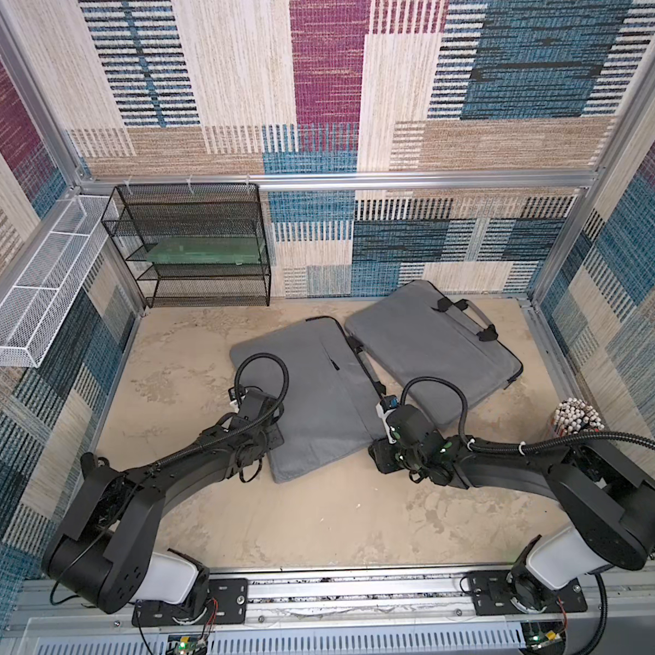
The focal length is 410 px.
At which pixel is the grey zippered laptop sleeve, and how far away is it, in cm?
(332, 410), 96.2 cm
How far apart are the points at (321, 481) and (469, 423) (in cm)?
38.1
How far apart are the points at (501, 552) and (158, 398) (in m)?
0.84
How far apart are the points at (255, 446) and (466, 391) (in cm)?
55.7
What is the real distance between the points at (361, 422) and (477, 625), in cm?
42.3
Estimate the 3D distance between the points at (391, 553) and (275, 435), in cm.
31.9
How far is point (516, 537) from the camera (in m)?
0.82
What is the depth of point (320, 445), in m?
0.91
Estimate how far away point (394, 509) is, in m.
0.86
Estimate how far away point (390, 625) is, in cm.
73.3
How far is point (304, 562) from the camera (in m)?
0.80
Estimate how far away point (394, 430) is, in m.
0.74
